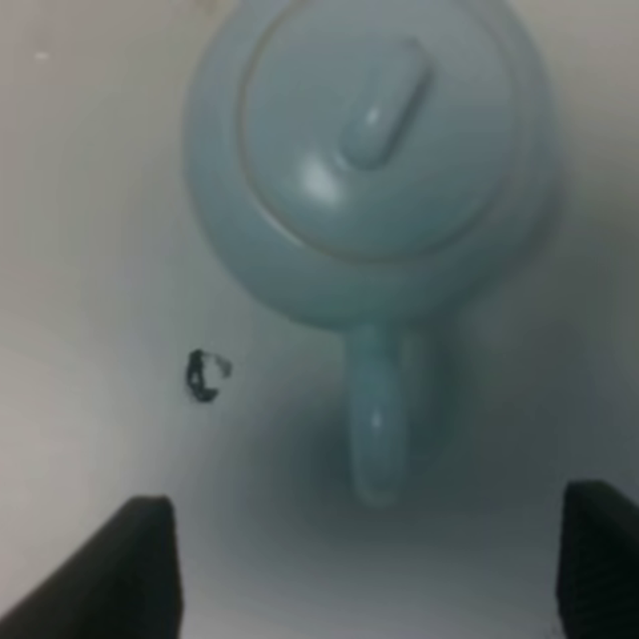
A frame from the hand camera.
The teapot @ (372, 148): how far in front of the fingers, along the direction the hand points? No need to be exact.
Roughly 0.03 meters ahead of the tips.
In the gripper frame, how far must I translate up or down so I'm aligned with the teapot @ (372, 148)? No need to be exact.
A correction of 0.05 meters up.
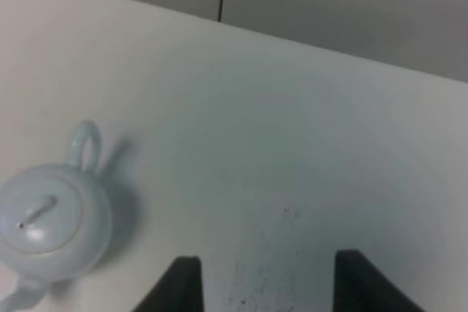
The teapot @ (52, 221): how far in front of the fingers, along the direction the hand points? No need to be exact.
Roughly 0.13 meters ahead of the tips.
